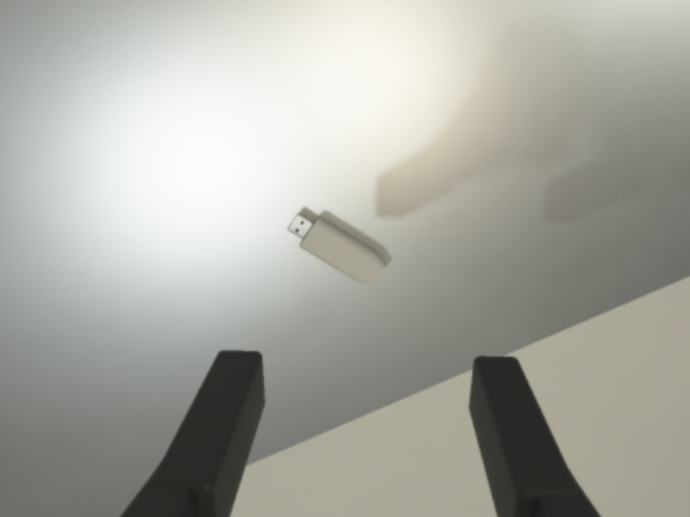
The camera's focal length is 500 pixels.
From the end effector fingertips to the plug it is 7cm.
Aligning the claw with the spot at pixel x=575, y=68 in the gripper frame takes 7cm to the right and 7cm up.
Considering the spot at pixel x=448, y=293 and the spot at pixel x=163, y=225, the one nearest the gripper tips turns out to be the spot at pixel x=448, y=293.
